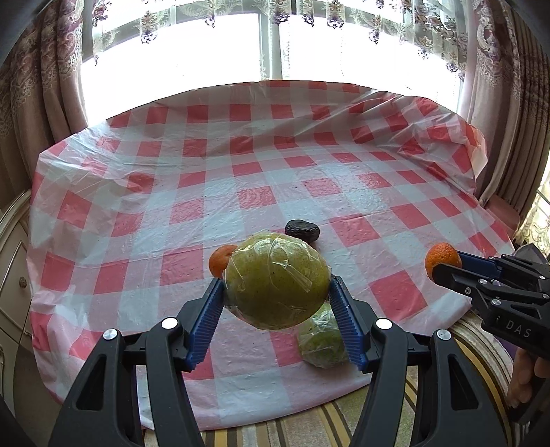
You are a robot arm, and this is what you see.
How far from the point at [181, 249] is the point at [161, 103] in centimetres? roughly 44.1cm
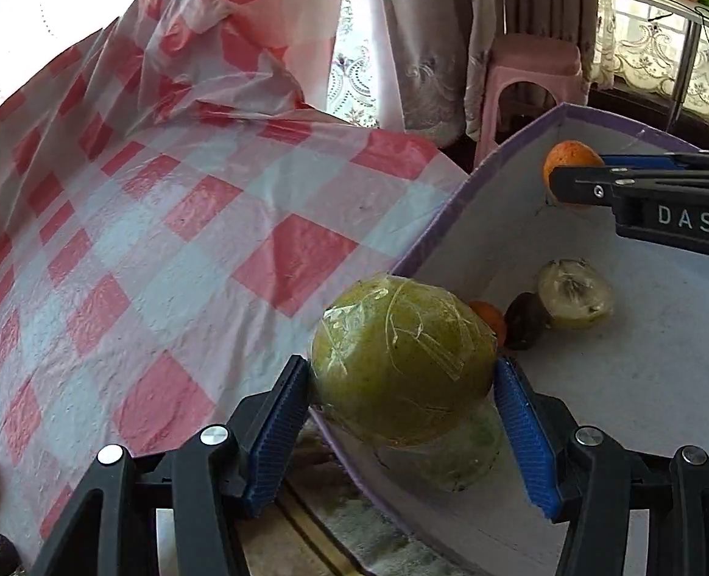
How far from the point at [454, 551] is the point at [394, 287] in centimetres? roughly 10.2cm
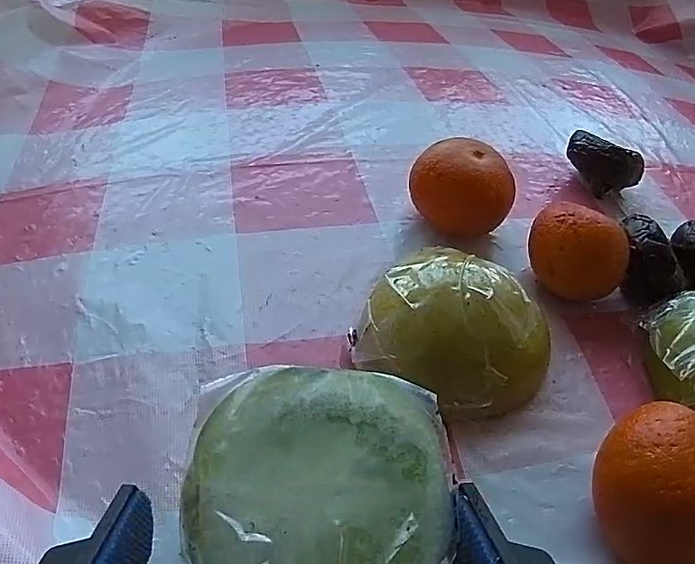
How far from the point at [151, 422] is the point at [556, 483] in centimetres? roughly 11.9cm
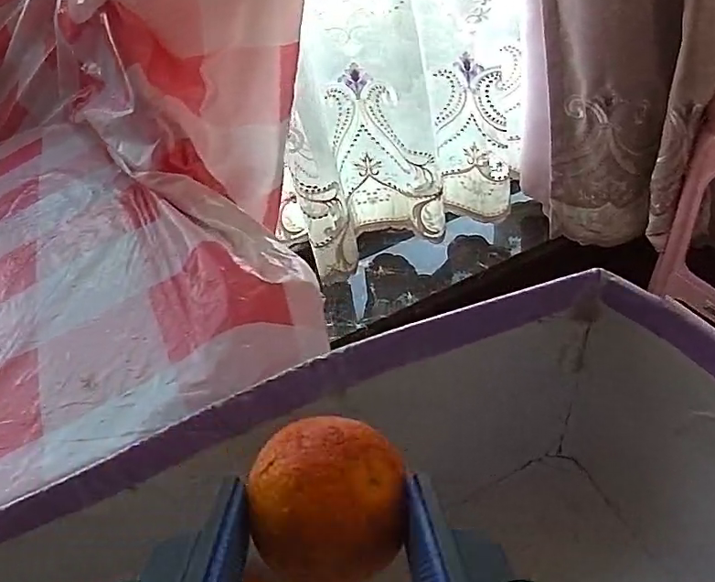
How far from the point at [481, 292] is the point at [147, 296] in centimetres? roughly 98.0cm
